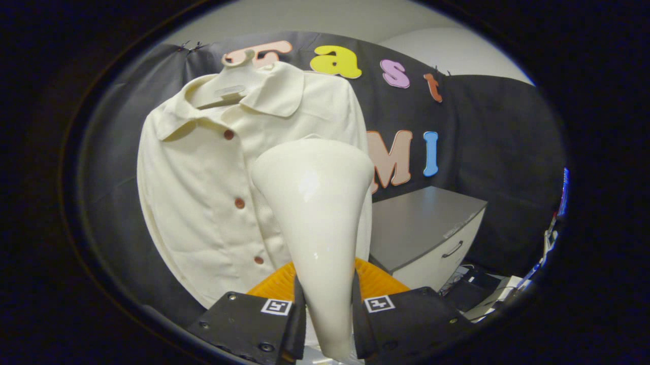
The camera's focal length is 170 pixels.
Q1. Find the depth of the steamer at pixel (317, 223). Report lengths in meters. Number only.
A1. 0.103

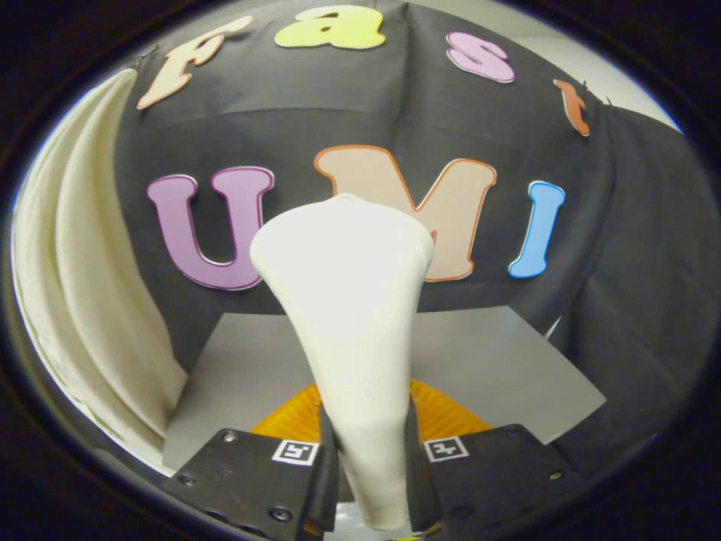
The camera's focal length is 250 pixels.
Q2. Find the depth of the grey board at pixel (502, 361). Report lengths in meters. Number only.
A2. 0.274

